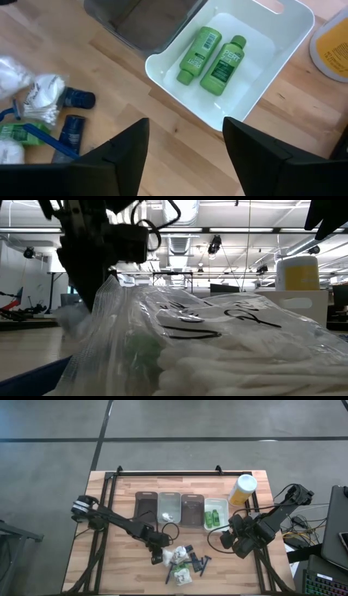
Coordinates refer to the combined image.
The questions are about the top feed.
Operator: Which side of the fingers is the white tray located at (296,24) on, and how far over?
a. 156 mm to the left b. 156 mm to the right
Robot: b. 156 mm to the right
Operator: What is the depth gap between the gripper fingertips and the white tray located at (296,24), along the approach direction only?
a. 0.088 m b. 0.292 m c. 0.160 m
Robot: c. 0.160 m
